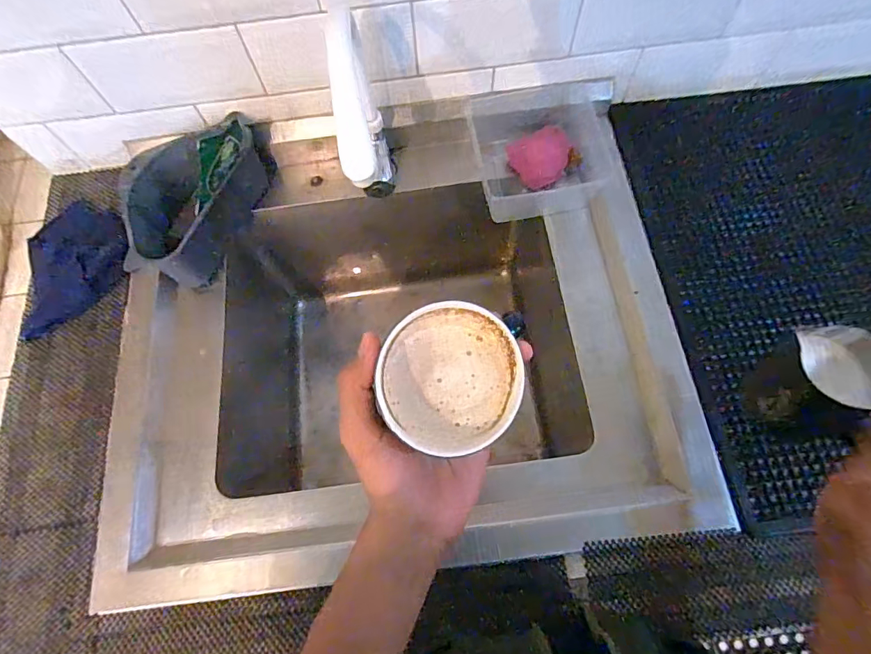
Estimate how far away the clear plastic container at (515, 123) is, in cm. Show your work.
Endpoints: (473, 148), (606, 148)
Real span ≈ 18.6 cm
Span in the image = 606 - 473 = 133 px
Focal length ≈ 470 px
Distance = focal length × real span / span in the image = 470 × 18.6 / 133 = 65.7 cm
